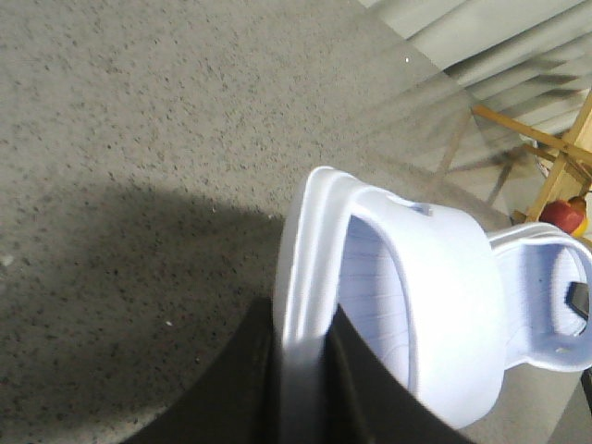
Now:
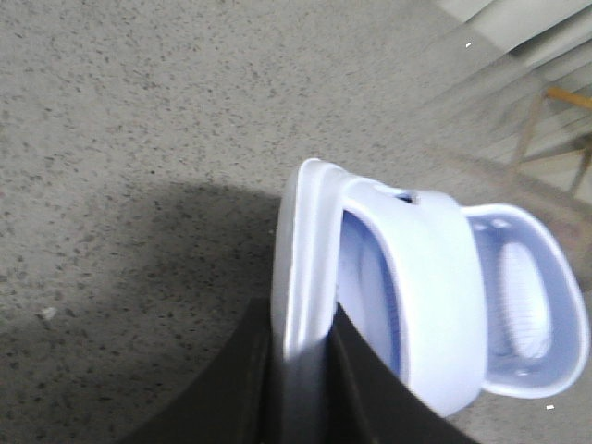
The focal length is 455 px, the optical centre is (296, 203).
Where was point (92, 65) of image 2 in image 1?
[61, 47]
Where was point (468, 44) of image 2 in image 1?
[407, 60]
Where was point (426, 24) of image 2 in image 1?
[370, 38]
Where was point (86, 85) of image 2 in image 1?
[54, 64]
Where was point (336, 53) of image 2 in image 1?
[285, 56]
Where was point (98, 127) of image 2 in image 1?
[63, 102]
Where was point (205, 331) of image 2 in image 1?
[150, 289]
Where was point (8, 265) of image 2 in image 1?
out of view
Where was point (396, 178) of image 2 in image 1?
hidden
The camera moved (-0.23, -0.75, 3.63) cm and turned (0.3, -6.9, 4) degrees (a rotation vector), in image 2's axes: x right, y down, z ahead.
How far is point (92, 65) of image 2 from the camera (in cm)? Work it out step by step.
Match in image 1: (61, 47)
Lens distortion: small
Corrected for the turn = (61, 47) rotated by (-0.3, 6.9, -4) degrees = (117, 72)
Disparity in x = 117 - 92 = 25 px
Pixels from centre = 117 - 296 = -179 px
Depth = (focal length * move right - pixels from centre * move ahead) / disparity = (455 * (-0.23) - (-179) * 3.63) / 25 = (-104.65 - (-649.77)) / 25 = 545.12 / 25 = 21.8 cm
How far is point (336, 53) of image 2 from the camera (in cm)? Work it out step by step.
Match in image 1: (285, 56)
Lens distortion: small
Corrected for the turn = (285, 56) rotated by (-0.3, 6.9, -4) degrees = (330, 57)
Disparity in x = 330 - 336 = -6 px, too small to triangulate
Estimated depth: about 37.2 cm
